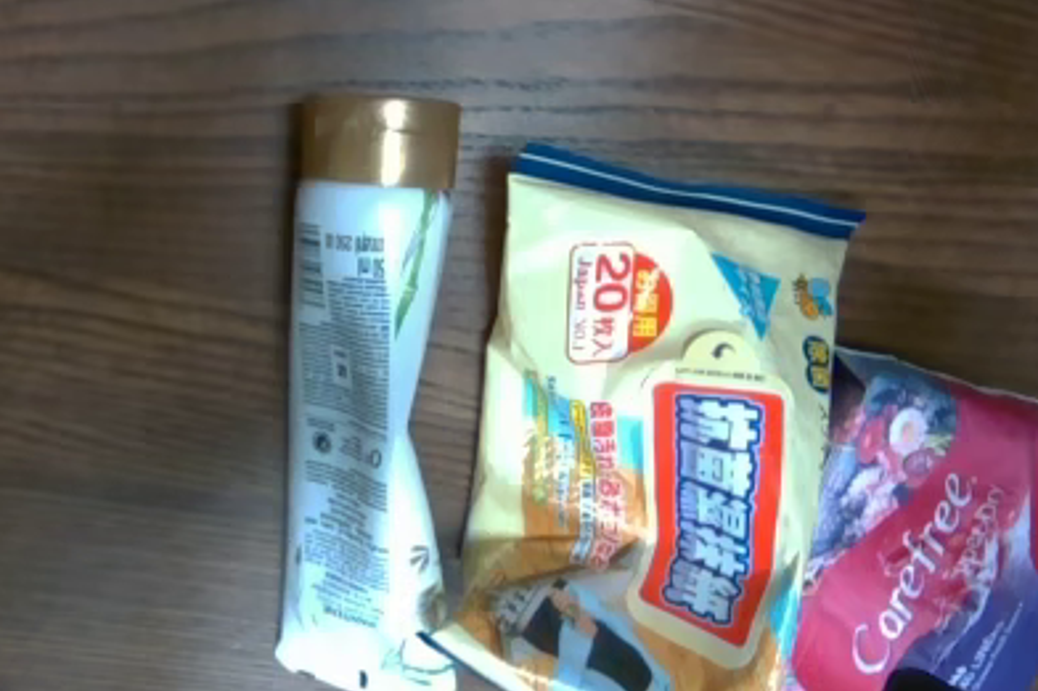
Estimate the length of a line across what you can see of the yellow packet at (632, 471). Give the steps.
Physical span ≈ 11.1 cm
Endpoints: (479, 447), (813, 501)
Apparent span = √((813 - 479)² + (501 - 447)²) = 338 px
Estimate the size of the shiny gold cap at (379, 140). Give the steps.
Physical span ≈ 4.6 cm
Endpoints: (303, 135), (457, 146)
Apparent span = √((457 - 303)² + (146 - 135)²) = 154 px
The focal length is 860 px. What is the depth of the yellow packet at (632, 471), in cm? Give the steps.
Distance from the camera = focal length × physical span / apparent span = 860 × 11.1 / 338 = 28.2 cm
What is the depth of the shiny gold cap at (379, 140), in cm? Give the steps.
Distance from the camera = focal length × physical span / apparent span = 860 × 4.6 / 154 = 25.7 cm
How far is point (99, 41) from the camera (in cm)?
27.2
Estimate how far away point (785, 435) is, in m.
0.267
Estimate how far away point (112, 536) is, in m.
0.320
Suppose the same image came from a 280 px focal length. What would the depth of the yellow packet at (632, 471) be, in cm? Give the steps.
Distance from the camera = focal length × physical span / apparent span = 280 × 11.1 / 338 = 9.2 cm
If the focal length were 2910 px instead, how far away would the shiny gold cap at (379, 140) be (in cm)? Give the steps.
Distance from the camera = focal length × physical span / apparent span = 2910 × 4.6 / 154 = 86.9 cm
